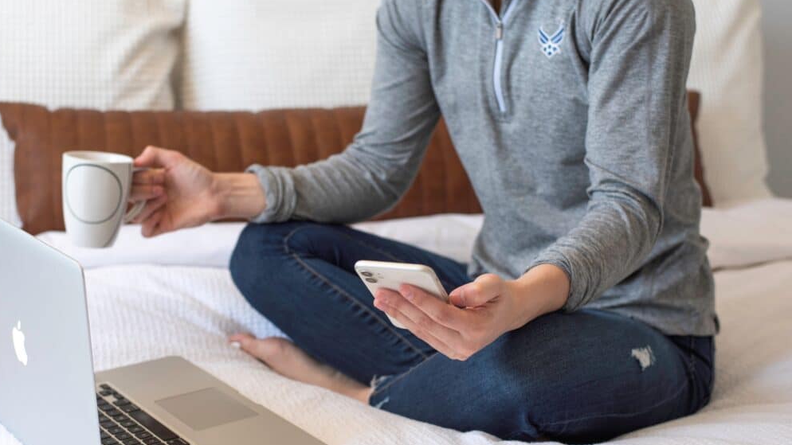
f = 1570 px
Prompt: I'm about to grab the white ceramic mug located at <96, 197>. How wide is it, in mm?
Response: Approx. 93 mm.

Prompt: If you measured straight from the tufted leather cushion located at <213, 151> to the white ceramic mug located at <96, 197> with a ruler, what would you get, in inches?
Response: Approx. 21.9 in.

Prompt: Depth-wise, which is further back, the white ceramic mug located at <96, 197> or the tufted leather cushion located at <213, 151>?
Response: The tufted leather cushion.

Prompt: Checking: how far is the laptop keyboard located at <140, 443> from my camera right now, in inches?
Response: Approx. 62.1 in.

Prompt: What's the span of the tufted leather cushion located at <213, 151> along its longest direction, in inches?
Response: Approx. 39.7 in.

